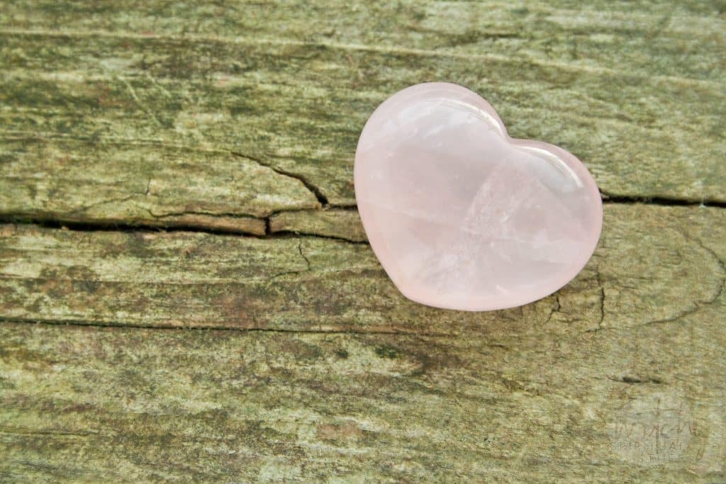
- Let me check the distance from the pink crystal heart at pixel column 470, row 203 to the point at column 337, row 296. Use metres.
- 0.032m
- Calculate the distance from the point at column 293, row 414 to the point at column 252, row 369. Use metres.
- 0.011m
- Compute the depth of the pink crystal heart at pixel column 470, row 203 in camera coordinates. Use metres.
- 0.148m
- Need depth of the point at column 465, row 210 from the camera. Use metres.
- 0.148m
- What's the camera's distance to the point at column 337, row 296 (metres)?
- 0.162m
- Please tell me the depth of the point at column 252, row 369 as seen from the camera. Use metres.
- 0.161m
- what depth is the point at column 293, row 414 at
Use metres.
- 0.159m
